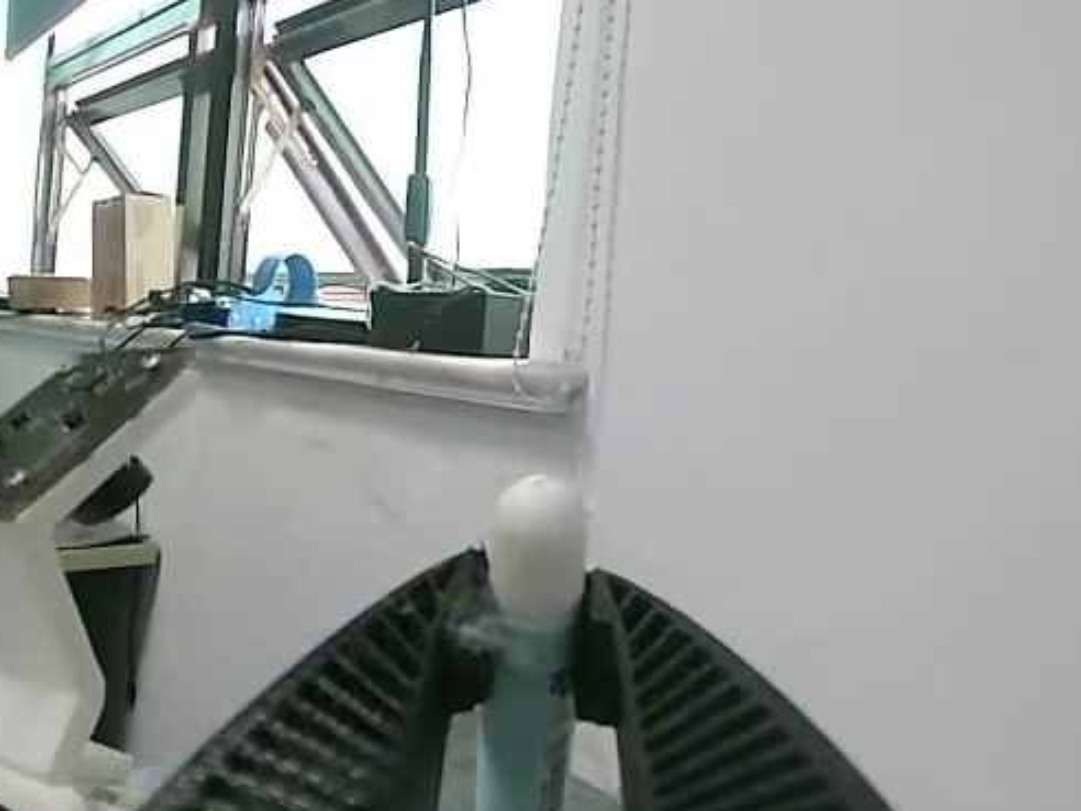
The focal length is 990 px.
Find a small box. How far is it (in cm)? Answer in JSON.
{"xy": [135, 227], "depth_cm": 146.3}
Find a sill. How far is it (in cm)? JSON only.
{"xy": [477, 381], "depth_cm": 72.5}
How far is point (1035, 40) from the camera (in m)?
0.47
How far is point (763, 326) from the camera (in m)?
0.57
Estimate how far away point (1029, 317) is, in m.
0.46
